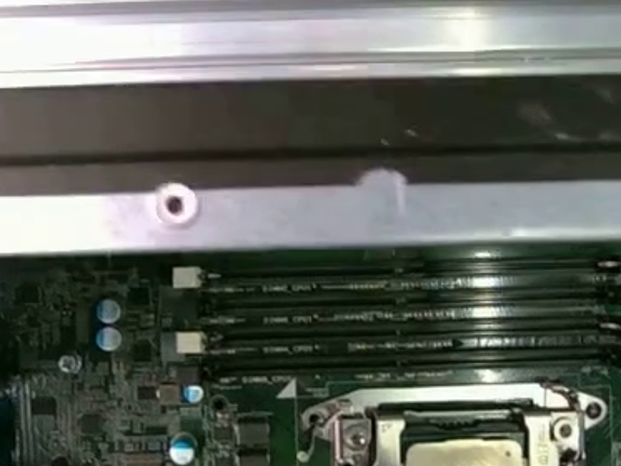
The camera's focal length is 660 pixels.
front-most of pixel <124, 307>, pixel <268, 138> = pixel <268, 138>
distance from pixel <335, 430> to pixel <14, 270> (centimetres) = 11.9
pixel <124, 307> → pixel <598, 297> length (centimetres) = 15.8
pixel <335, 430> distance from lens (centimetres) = 21.8
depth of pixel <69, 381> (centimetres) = 21.0
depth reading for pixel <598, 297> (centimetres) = 23.2
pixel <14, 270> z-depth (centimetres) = 20.9
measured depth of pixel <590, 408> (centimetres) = 23.3
